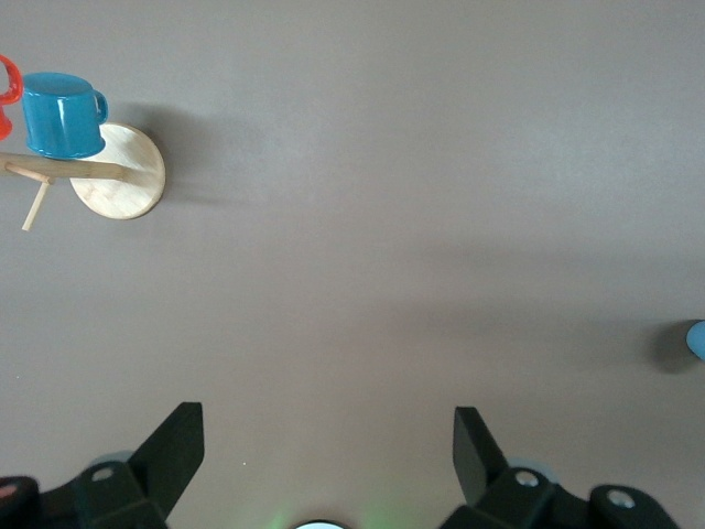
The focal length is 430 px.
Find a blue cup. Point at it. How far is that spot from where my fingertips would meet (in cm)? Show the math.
Where the fingertips would meet: pixel (329, 430), depth ≈ 16.4 cm
Blue cup: pixel (64, 110), depth ≈ 43.5 cm
Ahead = object depth - fingertip depth = 43.5 - 16.4 = 27.1 cm
Right of the fingertips ≈ -28.9 cm
Down from the fingertips ≈ -22.5 cm
Total distance = sqrt(ahead^2 + right^2 + down^2) = sqrt(27.1^2 + (-28.9)^2 + (-22.5)^2) = 45.6 cm
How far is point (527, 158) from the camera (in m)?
0.592
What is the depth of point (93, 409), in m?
0.668
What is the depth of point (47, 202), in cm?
60.8
